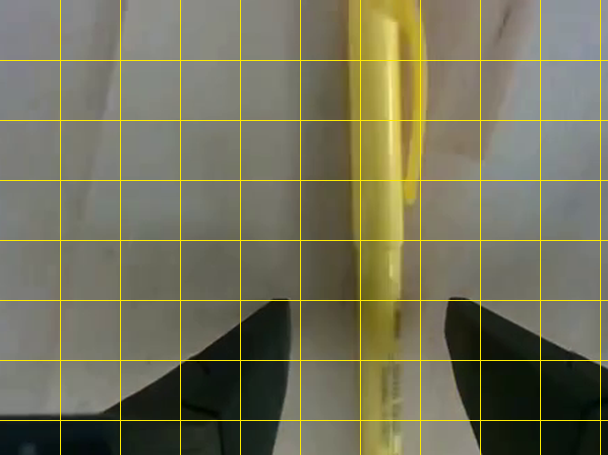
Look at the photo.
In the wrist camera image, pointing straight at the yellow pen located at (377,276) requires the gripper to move up.
